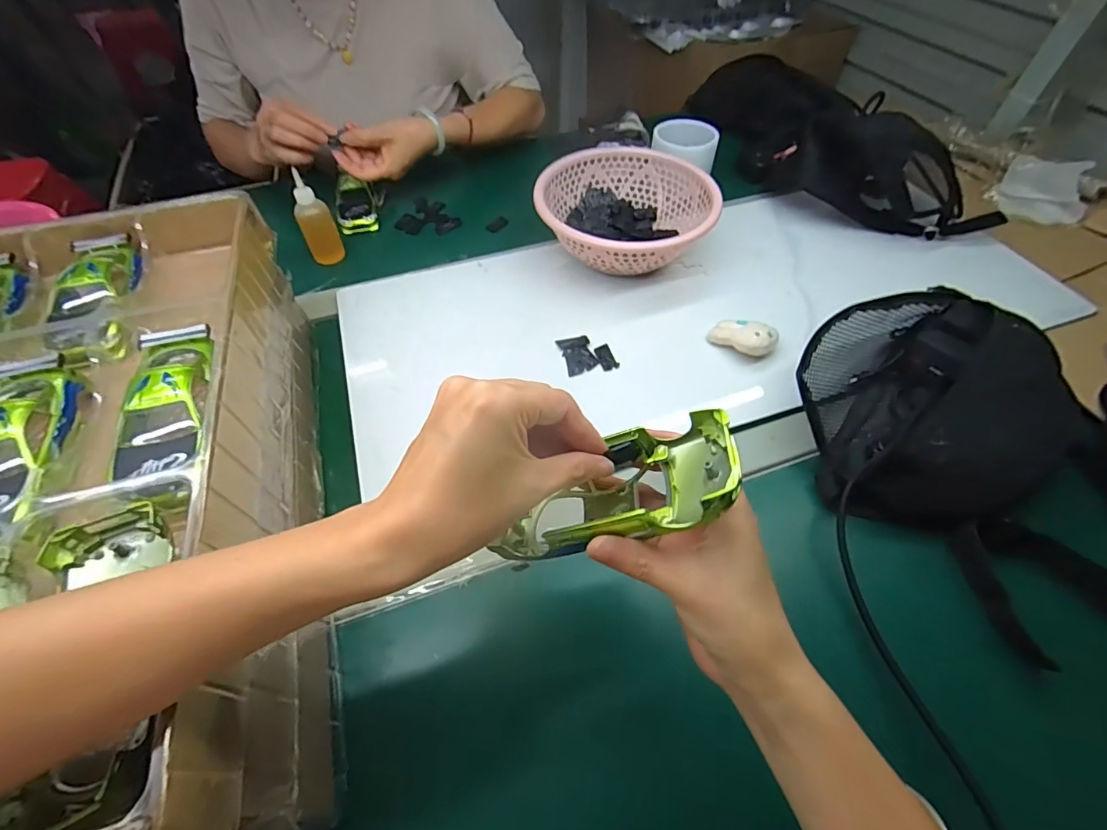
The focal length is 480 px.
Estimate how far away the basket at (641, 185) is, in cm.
57.4
